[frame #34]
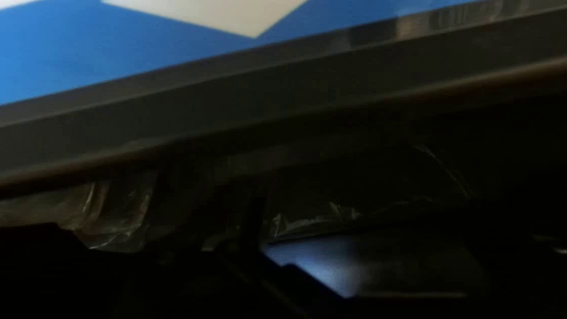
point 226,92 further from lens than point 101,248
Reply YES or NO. NO.
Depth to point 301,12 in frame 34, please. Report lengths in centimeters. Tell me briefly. The depth of point 301,12 in frame 34 is 10.9 centimeters.
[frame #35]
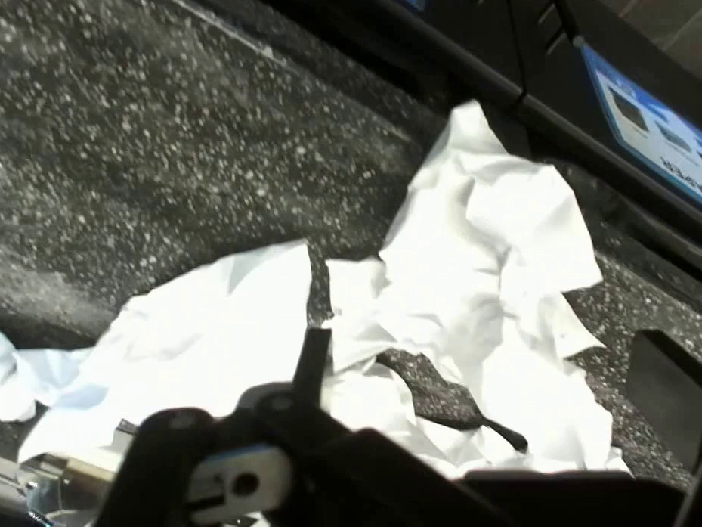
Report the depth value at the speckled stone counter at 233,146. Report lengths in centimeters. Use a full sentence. The depth of the speckled stone counter at 233,146 is 24.9 centimeters.
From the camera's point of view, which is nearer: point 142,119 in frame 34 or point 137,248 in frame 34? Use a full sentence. Between point 137,248 in frame 34 and point 142,119 in frame 34, the nearer to the camera turns out to be point 142,119 in frame 34.
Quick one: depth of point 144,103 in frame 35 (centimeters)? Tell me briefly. The depth of point 144,103 in frame 35 is 24.1 centimeters.
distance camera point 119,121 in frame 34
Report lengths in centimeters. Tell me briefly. Point 119,121 in frame 34 sits 11.1 centimeters from the camera.
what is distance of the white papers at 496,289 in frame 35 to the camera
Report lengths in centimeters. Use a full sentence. The white papers at 496,289 in frame 35 is at a depth of 22.9 centimeters.
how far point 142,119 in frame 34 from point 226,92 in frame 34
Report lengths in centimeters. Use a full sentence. Point 142,119 in frame 34 and point 226,92 in frame 34 sit about 2.6 centimeters from each other.
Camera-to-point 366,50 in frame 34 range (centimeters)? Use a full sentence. Point 366,50 in frame 34 lies at roughly 10.2 centimeters from the camera.
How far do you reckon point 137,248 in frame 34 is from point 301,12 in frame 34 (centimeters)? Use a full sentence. Going straight from point 137,248 in frame 34 to point 301,12 in frame 34 covers 28.9 centimeters.
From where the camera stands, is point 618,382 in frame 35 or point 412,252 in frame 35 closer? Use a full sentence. Comparing how far point 618,382 in frame 35 and point 412,252 in frame 35 are from the camera, the nearer is point 412,252 in frame 35.
